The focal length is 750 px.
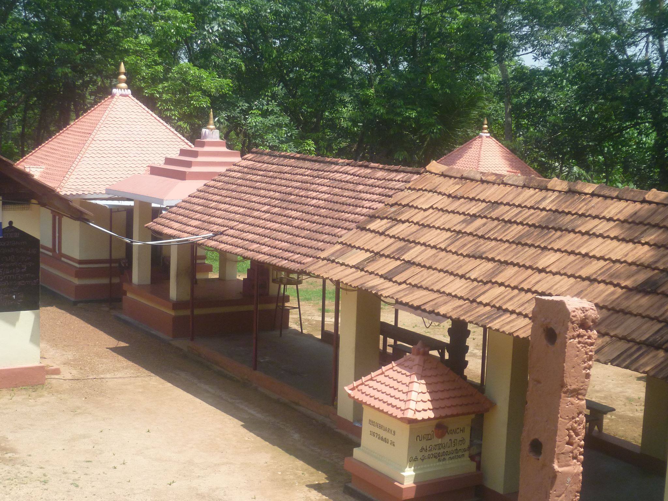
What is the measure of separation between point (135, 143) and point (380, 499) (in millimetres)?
12593

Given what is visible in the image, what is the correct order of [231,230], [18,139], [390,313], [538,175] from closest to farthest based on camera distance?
[231,230] → [390,313] → [538,175] → [18,139]

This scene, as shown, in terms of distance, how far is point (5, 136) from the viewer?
99.5 ft

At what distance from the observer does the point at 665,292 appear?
6.28m

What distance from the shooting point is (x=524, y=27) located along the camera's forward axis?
81.5 ft

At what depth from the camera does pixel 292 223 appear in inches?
422

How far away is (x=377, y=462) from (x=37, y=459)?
3.78 metres

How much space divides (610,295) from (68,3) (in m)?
21.3

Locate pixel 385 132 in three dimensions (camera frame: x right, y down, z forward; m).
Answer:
(1.75, -4.03, 25.72)

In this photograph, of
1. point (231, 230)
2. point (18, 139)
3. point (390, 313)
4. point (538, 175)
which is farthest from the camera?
point (18, 139)

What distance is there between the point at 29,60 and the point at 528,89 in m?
15.6

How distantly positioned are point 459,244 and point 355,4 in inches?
781

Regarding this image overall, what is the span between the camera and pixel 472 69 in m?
26.6

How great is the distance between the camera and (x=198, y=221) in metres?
12.1

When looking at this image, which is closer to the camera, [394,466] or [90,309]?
[394,466]

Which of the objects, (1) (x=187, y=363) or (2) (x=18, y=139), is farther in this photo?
(2) (x=18, y=139)

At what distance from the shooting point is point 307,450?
905 cm

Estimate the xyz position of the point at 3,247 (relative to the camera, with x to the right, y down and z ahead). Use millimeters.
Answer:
(-4604, -43, 10438)

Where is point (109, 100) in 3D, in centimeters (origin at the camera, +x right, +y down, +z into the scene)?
(-557, -371, 1859)

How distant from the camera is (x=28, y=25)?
23.0m

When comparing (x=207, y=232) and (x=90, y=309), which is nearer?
(x=207, y=232)

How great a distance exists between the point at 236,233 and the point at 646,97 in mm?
12942

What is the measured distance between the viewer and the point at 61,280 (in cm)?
1719
